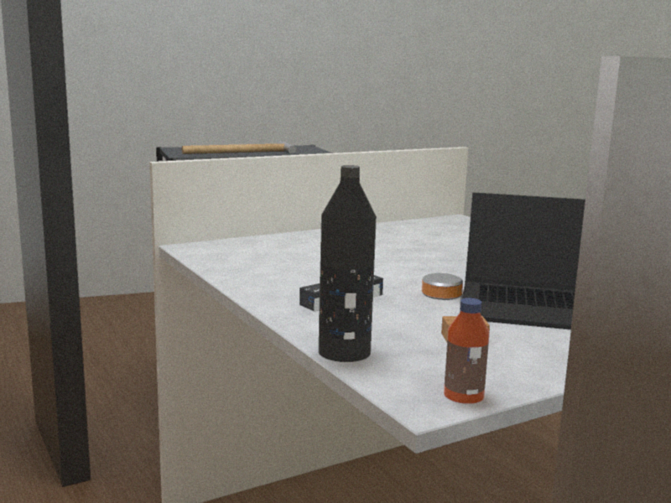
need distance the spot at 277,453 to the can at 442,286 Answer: roughly 0.97 m
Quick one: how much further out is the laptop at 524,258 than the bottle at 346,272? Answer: roughly 0.44 m
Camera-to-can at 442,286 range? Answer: roughly 1.53 m
